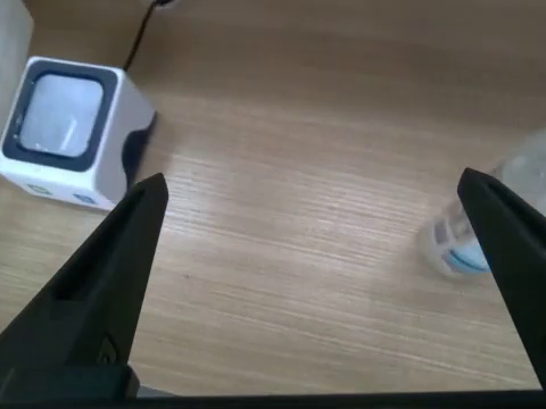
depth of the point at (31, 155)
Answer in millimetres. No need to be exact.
324 mm
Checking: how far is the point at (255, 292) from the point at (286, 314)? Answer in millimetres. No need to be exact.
33 mm
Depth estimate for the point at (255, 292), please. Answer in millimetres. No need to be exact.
329 mm
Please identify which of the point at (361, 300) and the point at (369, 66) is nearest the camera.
The point at (361, 300)
